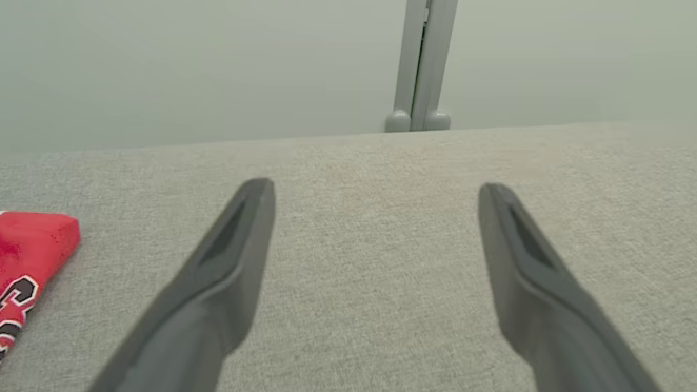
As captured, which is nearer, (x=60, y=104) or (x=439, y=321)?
(x=439, y=321)

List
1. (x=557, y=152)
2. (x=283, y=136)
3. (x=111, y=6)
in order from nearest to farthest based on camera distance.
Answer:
(x=557, y=152), (x=111, y=6), (x=283, y=136)

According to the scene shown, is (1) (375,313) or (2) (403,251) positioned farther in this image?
(2) (403,251)

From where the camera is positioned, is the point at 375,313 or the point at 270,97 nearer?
the point at 375,313

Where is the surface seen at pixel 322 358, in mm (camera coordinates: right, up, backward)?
(-10, -65, -209)

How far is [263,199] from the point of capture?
98 mm

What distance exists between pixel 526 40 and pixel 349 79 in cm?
28.3

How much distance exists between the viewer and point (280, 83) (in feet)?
2.316

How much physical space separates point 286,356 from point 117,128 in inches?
22.56

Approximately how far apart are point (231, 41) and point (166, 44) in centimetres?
7.9

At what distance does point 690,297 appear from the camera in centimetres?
25.6

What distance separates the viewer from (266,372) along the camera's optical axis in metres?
0.202

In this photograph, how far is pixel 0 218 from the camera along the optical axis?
251 millimetres

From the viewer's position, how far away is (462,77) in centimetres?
77.4

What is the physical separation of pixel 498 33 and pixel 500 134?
1.273 feet

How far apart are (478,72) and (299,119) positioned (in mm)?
283

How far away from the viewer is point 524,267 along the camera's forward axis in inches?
3.22

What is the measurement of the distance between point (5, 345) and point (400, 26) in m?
0.622

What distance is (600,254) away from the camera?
280 mm

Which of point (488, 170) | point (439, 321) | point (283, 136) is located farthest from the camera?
point (283, 136)

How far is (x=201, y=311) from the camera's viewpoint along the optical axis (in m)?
0.074

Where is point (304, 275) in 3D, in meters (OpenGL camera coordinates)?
(-0.021, -0.038, -0.249)

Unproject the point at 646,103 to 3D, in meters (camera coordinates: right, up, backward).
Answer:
(0.525, 0.162, -0.879)
